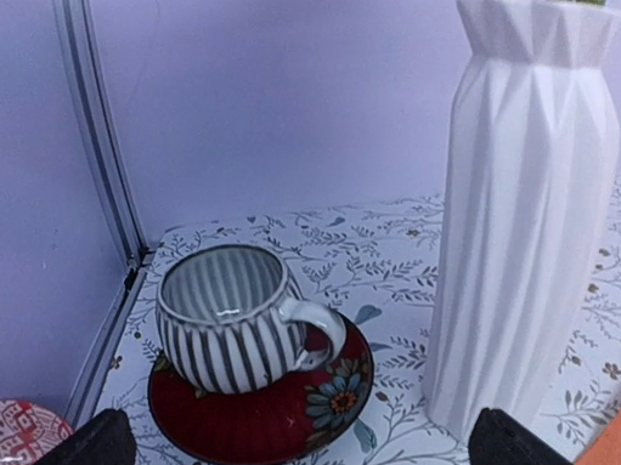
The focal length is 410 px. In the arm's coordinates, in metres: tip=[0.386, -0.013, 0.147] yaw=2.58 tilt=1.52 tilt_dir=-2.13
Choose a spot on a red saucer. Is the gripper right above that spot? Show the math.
Red saucer: at (267, 409)
Spot straight below the gripper: below the image
Offset right in the image ≈ -0.036 m
Offset up in the image ≈ 0.111 m
Image right, in the arm's axes = (cos(yaw), sin(yaw)) = (cos(2.58), sin(2.58)) = (-0.846, 0.533)
Image up, in the arm's axes = (-sin(yaw), cos(yaw)) = (-0.533, -0.846)
Move = offset right × image right + offset up × image up = -0.036 × (-0.846, 0.533) + 0.111 × (-0.533, -0.846) = (-0.029, -0.113) m
Goal = tip + move = (0.386, -0.013) + (-0.029, -0.113) = (0.357, -0.126) m
Distance to move = √((-0.029)² + (-0.113)²) = 0.117 m
Lined up (within 0.02 m)? 0.117 ≥ 0.02, so no
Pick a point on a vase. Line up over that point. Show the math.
Vase: at (521, 197)
Spot straight below the gripper: below the image
Offset right in the image ≈ 0.087 m
Offset up in the image ≈ 0.072 m
Image right, in the arm's axes = (cos(yaw), sin(yaw)) = (cos(2.58), sin(2.58)) = (-0.846, 0.533)
Image up, in the arm's axes = (-sin(yaw), cos(yaw)) = (-0.533, -0.846)
Move = offset right × image right + offset up × image up = 0.087 × (-0.846, 0.533) + 0.072 × (-0.533, -0.846) = (-0.112, -0.015) m
Goal = tip + move = (0.386, -0.013) + (-0.112, -0.015) = (0.274, -0.028) m
Distance to move = √((-0.112)² + (-0.015)²) = 0.113 m
Already lined up (within 0.02 m)? 0.113 ≥ 0.02, so no
